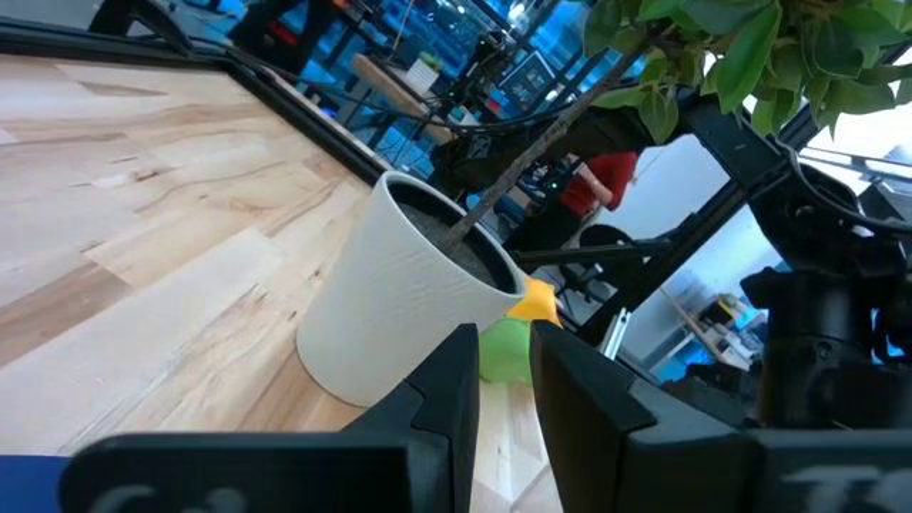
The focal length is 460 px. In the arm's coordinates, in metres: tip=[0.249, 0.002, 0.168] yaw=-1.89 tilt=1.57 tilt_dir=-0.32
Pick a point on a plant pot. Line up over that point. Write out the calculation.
Plant pot: pixel (396, 297)
Where the gripper would land: below the image
Gap right in the image ~ 0.003 m
Gap up in the image ~ 0.164 m
Image right, in the arm's axes = (cos(yaw), sin(yaw)) = (cos(-1.89), sin(-1.89)) = (-0.314, -0.949)
Image up, in the arm's axes = (-sin(yaw), cos(yaw)) = (0.949, -0.314)
Move = gap right * image right + gap up * image up = 0.003 * (-0.314, -0.949) + 0.164 * (0.949, -0.314) = (0.155, -0.054) m
Goal = tip + move = (0.249, 0.002) + (0.155, -0.054) = (0.404, -0.052) m
Distance to move = sqrt(0.155**2 + (-0.054)**2) = 0.164 m
Lined up already (within 0.02 m)? 0.164 >= 0.02, so no
